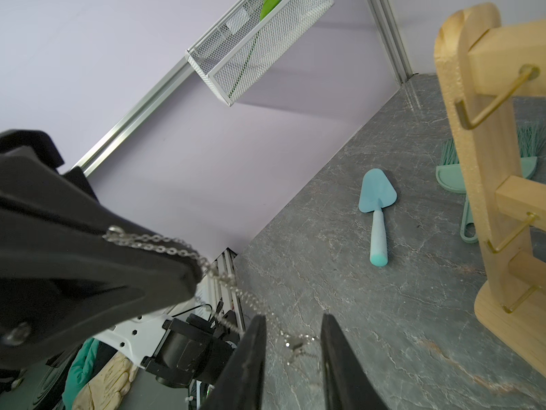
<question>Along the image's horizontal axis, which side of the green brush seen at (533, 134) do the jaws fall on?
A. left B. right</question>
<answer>A</answer>
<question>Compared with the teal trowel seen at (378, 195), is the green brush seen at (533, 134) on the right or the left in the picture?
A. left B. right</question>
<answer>B</answer>
